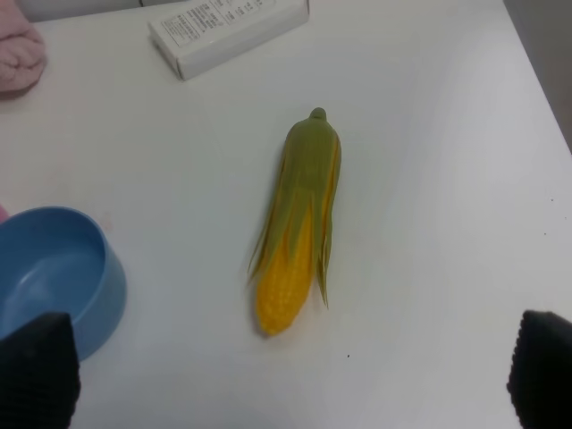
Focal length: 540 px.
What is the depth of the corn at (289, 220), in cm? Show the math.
Real size ≈ 4.9 cm
Edges: (266, 219), (330, 224)
Size in pixels = √((330 - 266)² + (224 - 219)²) = 64 px
Distance from the camera = focal length · real size / size in pixels = 540 · 4.9 / 64 = 41.3 cm
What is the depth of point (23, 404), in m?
0.10
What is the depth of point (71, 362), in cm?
11.7
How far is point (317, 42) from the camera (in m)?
0.57
